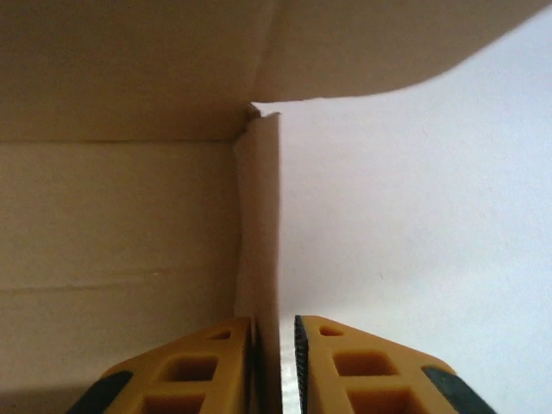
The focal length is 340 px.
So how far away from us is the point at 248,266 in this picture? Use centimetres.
About 10.2 cm.
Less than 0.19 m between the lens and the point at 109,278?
yes
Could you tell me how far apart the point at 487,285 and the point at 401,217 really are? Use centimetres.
Roughly 4.5 cm in a straight line.
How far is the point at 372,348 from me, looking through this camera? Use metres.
0.072 m or so.
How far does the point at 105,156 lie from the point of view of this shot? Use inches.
I'd say 3.8 in.
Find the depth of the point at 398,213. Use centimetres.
Somewhere near 11.7 cm.
